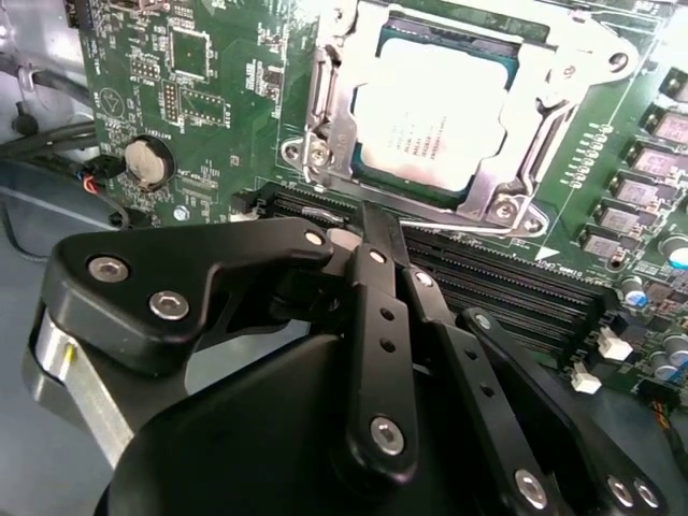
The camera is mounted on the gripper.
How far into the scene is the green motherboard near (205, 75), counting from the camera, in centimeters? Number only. 16.2
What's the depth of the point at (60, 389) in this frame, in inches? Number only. 3.1
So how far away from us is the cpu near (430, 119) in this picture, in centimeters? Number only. 13.8
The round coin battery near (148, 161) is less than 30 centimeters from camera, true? yes
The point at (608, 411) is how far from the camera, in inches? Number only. 6.8
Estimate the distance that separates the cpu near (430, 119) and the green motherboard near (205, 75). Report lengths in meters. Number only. 0.088
